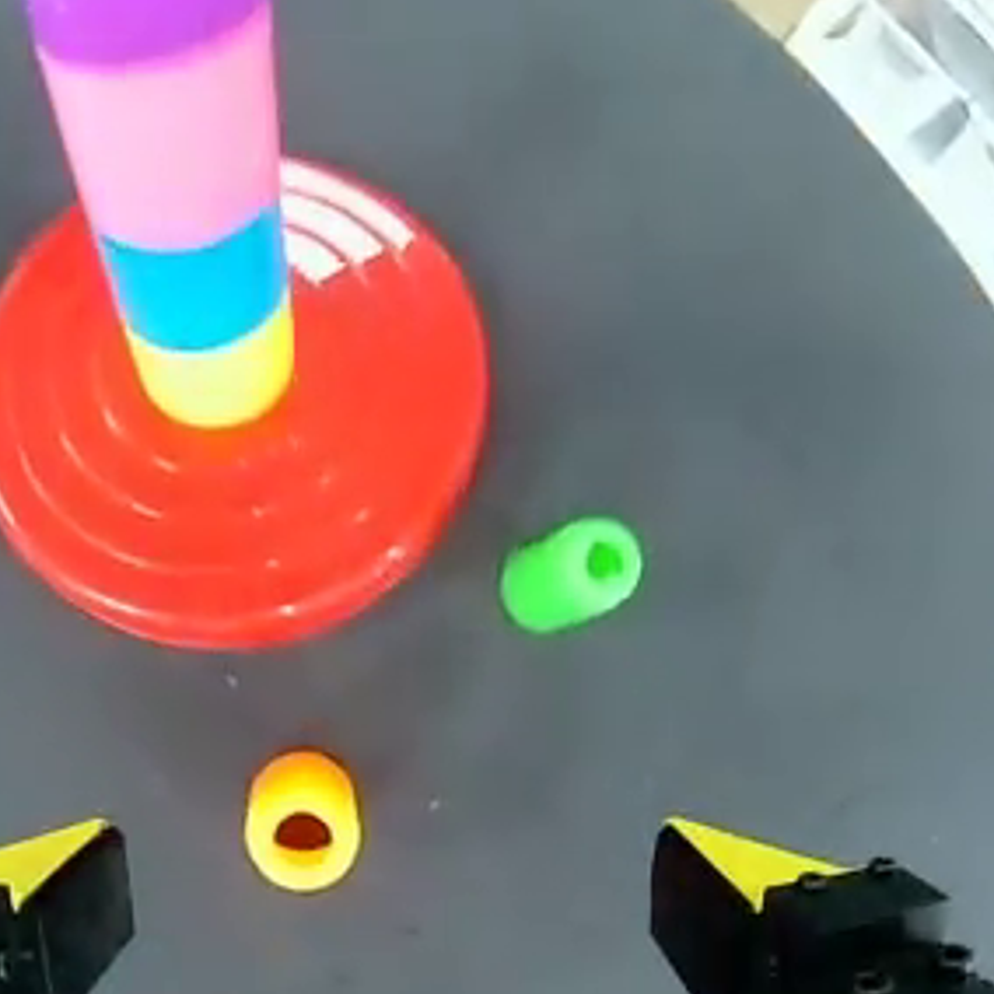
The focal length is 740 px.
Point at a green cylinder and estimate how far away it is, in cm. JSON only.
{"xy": [572, 575], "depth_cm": 18.6}
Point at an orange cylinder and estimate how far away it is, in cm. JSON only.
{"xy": [306, 813], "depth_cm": 17.6}
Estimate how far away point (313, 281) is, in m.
0.22
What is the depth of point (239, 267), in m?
0.14
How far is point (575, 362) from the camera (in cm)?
25.0
